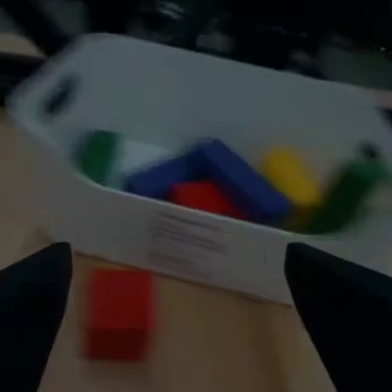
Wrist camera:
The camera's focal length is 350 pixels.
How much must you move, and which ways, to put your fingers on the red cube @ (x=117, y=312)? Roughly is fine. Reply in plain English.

Approximately 2 cm to the left, 4 cm down and 3 cm forward.

